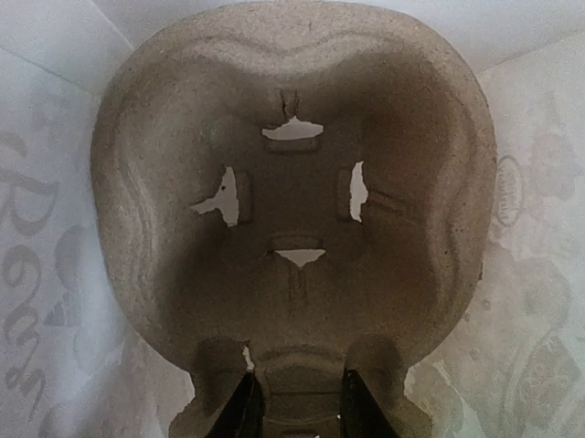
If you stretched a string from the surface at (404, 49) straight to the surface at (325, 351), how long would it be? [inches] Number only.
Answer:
3.2
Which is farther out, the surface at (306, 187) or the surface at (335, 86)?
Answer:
surface at (306, 187)
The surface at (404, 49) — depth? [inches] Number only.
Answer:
2.4
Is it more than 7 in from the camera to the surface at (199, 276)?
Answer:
Nope
